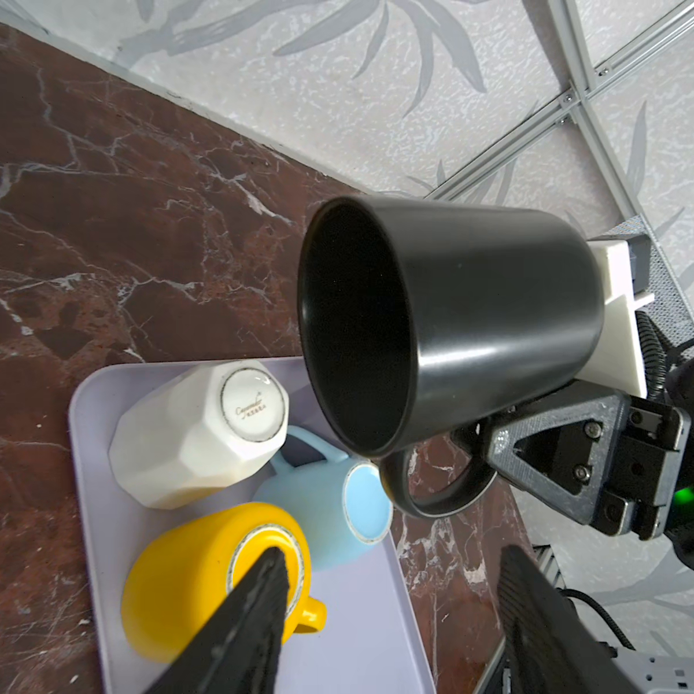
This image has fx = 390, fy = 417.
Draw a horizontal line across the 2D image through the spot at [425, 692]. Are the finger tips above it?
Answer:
Yes.
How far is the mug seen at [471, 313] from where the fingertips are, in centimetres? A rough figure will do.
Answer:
7 centimetres.
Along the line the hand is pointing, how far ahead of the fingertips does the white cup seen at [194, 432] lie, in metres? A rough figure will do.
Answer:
0.12 metres.
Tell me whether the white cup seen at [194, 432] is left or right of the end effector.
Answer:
Left.
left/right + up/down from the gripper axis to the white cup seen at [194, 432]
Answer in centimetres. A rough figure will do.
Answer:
11 centimetres left and 5 centimetres down.
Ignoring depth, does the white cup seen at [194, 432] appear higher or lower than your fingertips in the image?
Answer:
Higher.
